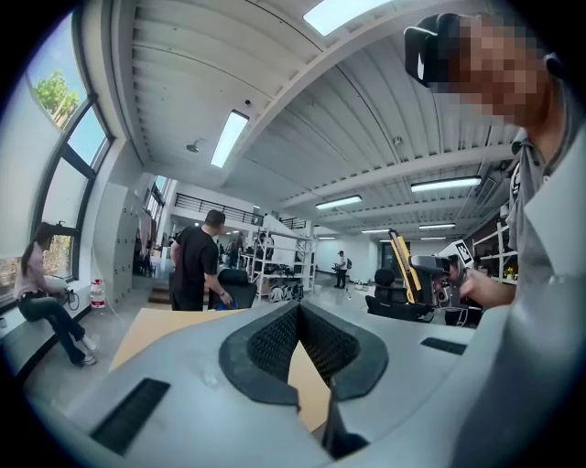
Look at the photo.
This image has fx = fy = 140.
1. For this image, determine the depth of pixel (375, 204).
309.5 centimeters
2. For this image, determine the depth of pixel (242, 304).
120.4 centimeters
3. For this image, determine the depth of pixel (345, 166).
199.4 centimeters
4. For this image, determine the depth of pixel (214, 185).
261.8 centimeters
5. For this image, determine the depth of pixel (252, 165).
220.4 centimeters
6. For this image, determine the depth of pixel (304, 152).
179.1 centimeters
